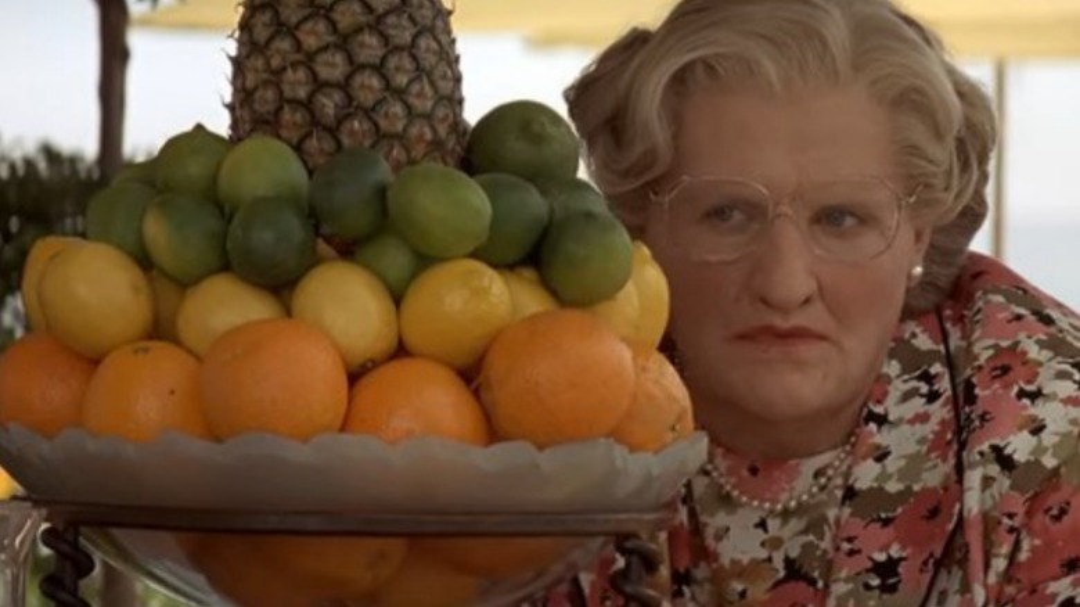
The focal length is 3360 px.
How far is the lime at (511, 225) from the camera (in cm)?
178.2
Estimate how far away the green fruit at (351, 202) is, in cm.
176.0
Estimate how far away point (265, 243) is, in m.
1.739
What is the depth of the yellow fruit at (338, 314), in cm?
173.1
